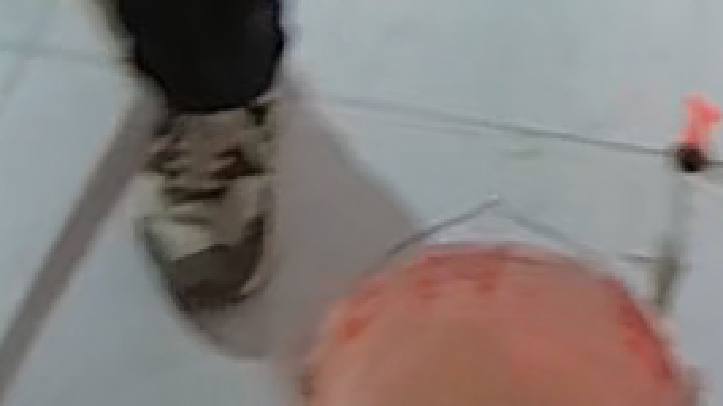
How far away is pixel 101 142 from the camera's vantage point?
1.347 m

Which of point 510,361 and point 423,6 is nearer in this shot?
point 510,361

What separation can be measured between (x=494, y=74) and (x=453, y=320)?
0.386m

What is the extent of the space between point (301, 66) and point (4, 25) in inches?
13.81

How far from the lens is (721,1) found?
1461mm

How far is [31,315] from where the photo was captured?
1.231m

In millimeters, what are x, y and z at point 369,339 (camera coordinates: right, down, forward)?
(6, 97, 1084)

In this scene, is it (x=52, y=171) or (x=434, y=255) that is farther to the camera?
(x=52, y=171)

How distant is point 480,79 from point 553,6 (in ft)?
0.400

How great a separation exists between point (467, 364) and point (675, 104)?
0.400 m

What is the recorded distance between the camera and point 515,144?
136.8 cm

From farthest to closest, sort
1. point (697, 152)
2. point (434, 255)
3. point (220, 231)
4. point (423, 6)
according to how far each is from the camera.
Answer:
1. point (423, 6)
2. point (697, 152)
3. point (220, 231)
4. point (434, 255)

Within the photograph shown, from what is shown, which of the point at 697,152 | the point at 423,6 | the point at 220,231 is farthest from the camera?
the point at 423,6

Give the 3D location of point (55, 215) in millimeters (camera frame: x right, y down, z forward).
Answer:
(-264, 10, 1301)

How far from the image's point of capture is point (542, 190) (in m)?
1.347

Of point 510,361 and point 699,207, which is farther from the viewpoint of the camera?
point 699,207

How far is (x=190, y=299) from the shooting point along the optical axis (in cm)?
121.7

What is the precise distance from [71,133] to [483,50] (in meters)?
0.393

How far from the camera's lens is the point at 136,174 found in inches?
50.95

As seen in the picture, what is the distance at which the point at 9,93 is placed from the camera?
54.63 inches

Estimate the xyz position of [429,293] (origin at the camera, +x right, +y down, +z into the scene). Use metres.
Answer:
(0.048, 0.065, 1.093)

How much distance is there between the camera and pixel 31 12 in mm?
1529

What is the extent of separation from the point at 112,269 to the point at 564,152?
1.349ft
